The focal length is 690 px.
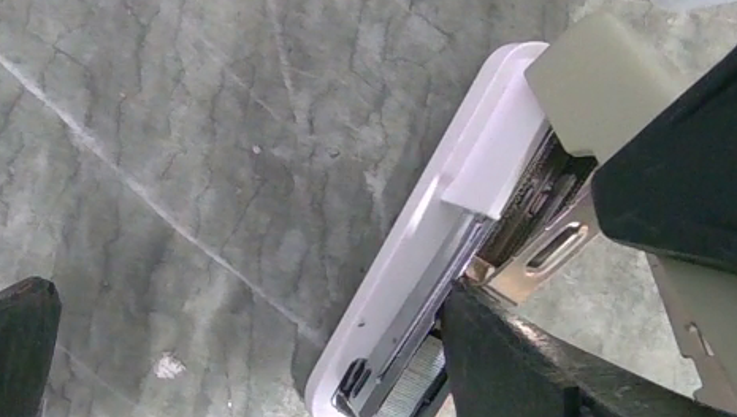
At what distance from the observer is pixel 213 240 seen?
158mm

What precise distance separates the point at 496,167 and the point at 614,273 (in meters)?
0.060

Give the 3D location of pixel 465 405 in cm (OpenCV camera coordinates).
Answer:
(1.7, 3.7, 13.1)

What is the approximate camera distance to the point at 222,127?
0.155 metres

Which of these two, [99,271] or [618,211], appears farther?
[99,271]

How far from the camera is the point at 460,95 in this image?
17.3cm

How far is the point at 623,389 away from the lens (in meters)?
0.092

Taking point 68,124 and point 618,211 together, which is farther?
point 68,124

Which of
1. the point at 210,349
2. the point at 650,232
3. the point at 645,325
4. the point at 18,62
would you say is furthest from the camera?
the point at 645,325

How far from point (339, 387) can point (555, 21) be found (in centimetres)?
10.5

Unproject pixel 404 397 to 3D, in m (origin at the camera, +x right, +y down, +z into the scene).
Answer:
(0.008, 0.044, 0.162)

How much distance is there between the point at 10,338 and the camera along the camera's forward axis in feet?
0.377

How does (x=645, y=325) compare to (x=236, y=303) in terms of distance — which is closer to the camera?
(x=236, y=303)

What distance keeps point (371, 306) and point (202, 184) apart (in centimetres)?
5.0

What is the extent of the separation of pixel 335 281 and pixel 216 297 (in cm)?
2.9

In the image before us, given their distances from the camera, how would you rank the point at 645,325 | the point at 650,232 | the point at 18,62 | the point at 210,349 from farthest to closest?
the point at 645,325
the point at 210,349
the point at 18,62
the point at 650,232

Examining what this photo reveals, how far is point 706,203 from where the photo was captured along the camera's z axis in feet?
0.306

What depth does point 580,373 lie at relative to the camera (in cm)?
9.7

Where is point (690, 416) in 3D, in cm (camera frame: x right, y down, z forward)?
(3.6, 2.4, 8.3)

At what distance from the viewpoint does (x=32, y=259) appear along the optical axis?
0.145 meters

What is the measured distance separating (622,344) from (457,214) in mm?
67

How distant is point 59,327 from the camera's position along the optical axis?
0.488 feet

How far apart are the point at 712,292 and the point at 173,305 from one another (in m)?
0.109
